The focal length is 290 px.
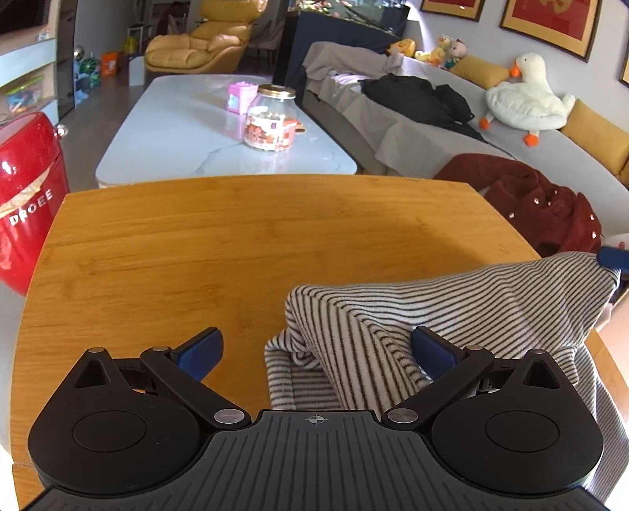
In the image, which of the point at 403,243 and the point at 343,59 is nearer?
the point at 403,243

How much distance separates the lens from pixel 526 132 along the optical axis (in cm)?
108.8

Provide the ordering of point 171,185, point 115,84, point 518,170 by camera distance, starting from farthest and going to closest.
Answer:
point 115,84 → point 518,170 → point 171,185

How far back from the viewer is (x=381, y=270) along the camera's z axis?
0.804 ft

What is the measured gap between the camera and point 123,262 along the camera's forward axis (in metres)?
0.189

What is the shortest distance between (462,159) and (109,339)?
1032 millimetres

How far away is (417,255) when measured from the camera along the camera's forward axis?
0.272 meters

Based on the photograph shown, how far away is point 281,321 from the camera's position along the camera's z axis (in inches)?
7.42

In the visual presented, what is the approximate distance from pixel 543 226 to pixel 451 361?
734 millimetres

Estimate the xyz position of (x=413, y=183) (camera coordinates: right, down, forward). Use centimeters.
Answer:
(14.0, -10.9, 39.4)

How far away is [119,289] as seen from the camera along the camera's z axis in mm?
172

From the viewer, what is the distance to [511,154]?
1.183m

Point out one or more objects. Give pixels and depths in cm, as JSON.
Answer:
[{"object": "wooden worktop", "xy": [236, 244], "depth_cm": 23.0}]

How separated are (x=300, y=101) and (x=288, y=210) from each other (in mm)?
2238

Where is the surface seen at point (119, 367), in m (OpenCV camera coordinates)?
(-0.067, 0.036, 0.079)

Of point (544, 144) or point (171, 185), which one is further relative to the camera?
point (544, 144)

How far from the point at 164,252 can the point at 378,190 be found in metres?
0.255

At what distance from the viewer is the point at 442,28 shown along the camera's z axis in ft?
5.296
